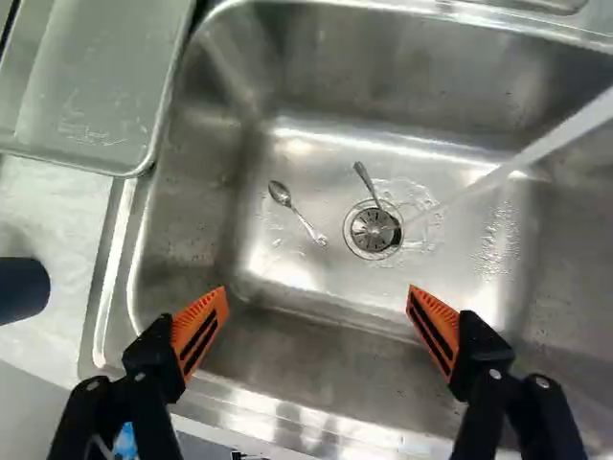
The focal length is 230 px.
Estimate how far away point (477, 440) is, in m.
0.08
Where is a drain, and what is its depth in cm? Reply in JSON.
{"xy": [371, 229], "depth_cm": 43.2}
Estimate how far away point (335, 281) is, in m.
0.43
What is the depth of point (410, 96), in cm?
32.0
